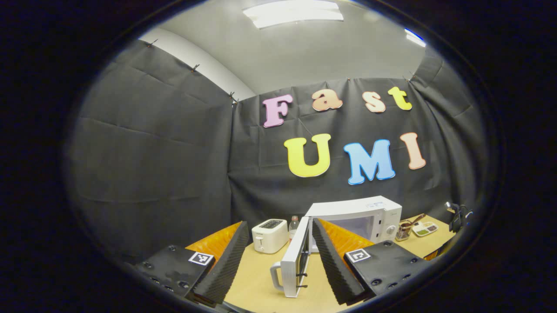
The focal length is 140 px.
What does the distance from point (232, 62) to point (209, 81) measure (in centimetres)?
155.9

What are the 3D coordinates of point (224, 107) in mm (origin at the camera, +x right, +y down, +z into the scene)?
(-540, -585, 1236)

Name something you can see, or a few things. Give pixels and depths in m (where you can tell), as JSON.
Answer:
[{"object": "water bottle", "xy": [293, 225]}, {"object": "door", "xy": [296, 261]}, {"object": "white toaster", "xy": [270, 234], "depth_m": 0.584}]

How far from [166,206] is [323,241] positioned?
86.4 cm

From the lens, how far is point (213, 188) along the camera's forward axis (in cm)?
93.2

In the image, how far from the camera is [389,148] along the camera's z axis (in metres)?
0.783

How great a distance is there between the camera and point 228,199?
103.7 centimetres

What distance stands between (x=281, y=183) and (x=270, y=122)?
0.619m

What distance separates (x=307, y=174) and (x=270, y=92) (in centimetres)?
104.8

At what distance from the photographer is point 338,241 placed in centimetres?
8.8

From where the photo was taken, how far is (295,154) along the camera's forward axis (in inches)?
39.83

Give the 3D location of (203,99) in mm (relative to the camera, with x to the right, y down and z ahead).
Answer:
(-660, -594, 990)

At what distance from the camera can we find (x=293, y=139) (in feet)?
3.461

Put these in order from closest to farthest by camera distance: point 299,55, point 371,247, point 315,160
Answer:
point 371,247 < point 315,160 < point 299,55

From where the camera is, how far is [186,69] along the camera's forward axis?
0.793 meters

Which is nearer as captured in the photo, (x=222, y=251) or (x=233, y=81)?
(x=222, y=251)

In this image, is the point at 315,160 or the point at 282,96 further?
the point at 282,96

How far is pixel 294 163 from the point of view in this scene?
99.1 cm
